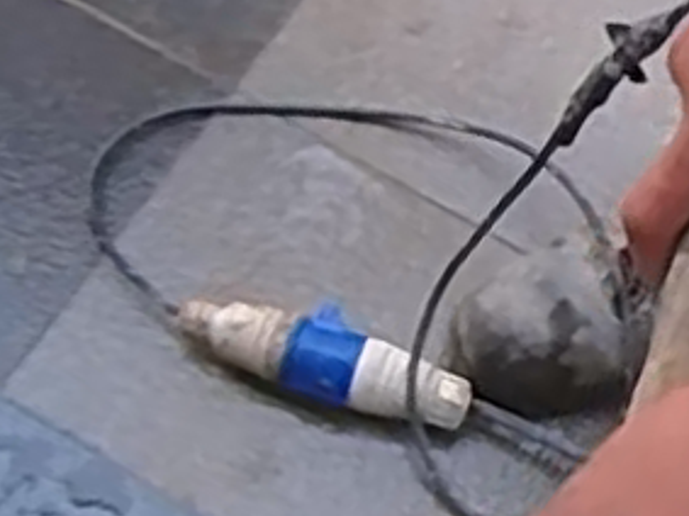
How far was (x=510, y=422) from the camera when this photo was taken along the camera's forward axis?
35.96 inches

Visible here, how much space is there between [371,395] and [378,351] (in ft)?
0.10

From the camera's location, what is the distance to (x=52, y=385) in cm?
95.0

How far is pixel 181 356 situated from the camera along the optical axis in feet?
3.17

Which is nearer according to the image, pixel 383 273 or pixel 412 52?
pixel 383 273

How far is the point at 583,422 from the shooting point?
894mm

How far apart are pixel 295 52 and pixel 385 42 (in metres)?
0.07

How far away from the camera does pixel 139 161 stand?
1.03m

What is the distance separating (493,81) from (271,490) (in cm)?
34.4

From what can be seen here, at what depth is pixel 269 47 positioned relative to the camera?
107.4 centimetres

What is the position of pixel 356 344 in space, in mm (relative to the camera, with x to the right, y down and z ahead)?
(8, 56, 917)

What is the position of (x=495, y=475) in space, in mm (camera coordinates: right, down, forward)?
(98, 141, 905)

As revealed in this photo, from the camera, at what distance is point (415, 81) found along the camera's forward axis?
1058 mm

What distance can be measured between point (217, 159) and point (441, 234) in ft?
0.57

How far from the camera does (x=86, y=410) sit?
940 mm

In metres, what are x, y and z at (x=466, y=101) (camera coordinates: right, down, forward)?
(0.089, -0.114, 1.040)

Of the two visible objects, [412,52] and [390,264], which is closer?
[390,264]

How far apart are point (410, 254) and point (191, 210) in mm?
160

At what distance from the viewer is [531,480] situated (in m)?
0.89

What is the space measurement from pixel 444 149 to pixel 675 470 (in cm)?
68.7
